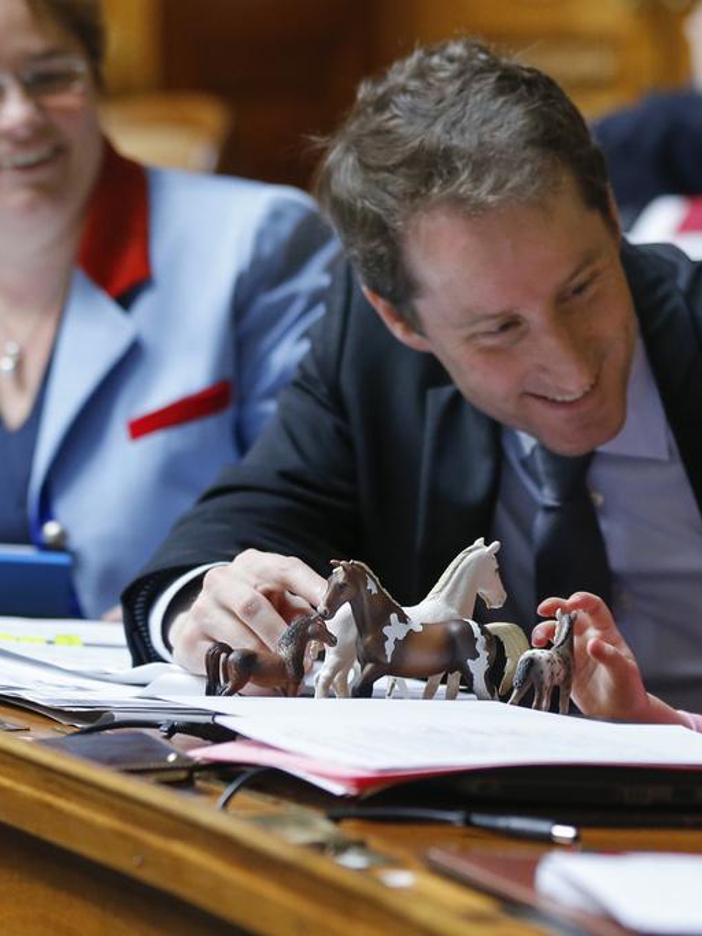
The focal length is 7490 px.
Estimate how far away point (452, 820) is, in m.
4.29
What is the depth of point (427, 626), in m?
4.57
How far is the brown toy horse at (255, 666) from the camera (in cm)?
460.7
